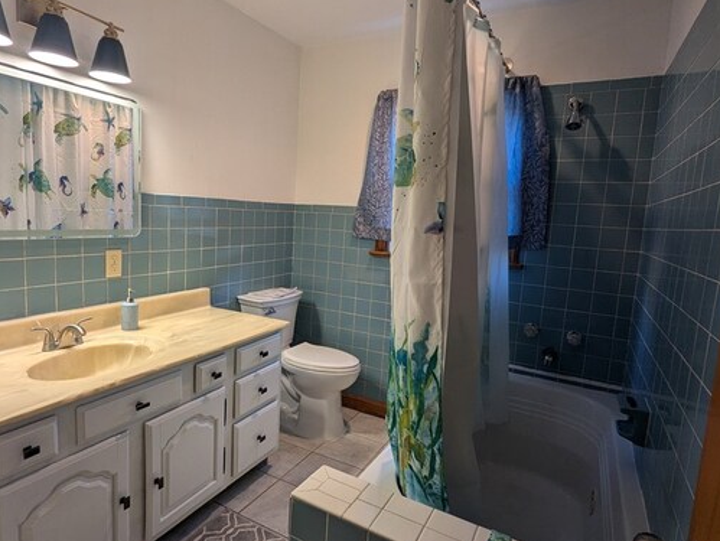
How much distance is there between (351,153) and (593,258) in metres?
1.53

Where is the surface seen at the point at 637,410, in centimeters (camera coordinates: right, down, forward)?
(95, 49, 155)

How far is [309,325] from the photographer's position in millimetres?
2971

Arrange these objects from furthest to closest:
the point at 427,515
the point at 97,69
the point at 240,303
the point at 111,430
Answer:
the point at 240,303, the point at 97,69, the point at 111,430, the point at 427,515

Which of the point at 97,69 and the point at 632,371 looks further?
the point at 632,371

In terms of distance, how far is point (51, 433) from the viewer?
42.7 inches

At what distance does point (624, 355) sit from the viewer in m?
2.25

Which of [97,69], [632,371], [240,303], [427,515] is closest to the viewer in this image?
[427,515]

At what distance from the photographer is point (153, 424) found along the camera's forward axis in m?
1.40

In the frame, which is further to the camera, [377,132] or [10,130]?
[377,132]

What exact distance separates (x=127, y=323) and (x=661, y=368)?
1.97 m

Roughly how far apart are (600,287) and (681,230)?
0.92 meters

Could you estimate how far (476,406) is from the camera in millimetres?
1476

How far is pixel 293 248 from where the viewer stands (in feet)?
9.73

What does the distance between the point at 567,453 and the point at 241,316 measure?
1650 millimetres

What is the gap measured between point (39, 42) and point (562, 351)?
273 centimetres

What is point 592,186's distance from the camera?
7.38 ft

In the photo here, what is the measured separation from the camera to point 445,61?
3.24 feet

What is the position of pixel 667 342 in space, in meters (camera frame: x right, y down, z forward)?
(0.94, 0.22, 1.39)

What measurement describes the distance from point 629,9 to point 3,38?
2.66 meters

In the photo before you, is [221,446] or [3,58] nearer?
[3,58]

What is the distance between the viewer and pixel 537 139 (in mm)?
2249

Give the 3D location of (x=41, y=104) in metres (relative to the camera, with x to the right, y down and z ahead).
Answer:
(-1.19, -0.62, 1.42)
